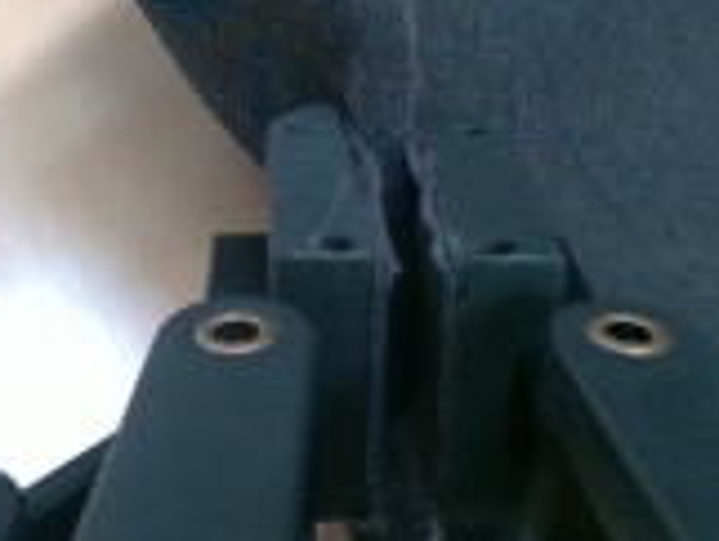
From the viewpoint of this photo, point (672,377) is 7.2 centimeters away.
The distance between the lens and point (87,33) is 15.9 centimeters.
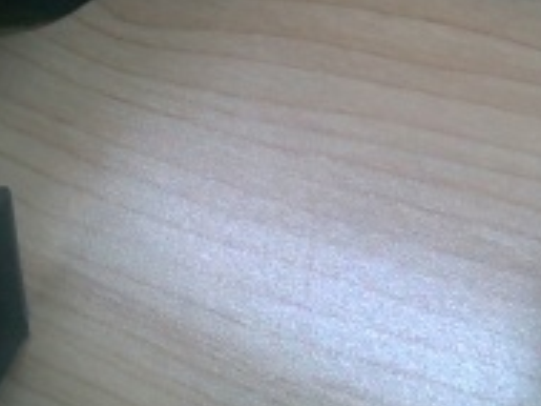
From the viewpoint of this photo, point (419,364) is 9.7 centimeters away.
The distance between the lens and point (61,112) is 11.5 centimeters.
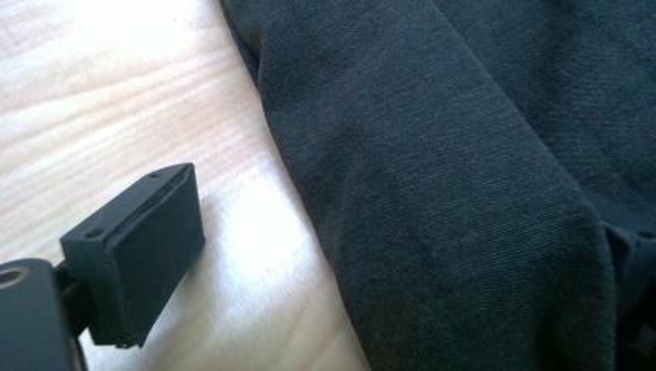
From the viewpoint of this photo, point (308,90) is 9.6 centimeters away.
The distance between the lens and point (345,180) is 8.5 centimeters.
